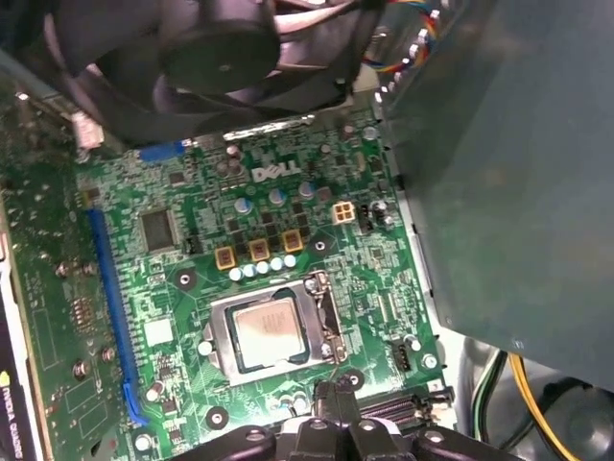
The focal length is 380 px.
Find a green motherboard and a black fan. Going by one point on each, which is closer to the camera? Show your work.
Green motherboard: at (256, 269), depth ≈ 20.3 cm
Black fan: at (205, 58), depth ≈ 10.8 cm
Compare the depths: 10.8 < 20.3
Closer to the camera: black fan
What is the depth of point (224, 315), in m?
0.202
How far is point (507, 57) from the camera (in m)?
0.116
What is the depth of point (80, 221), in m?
0.180
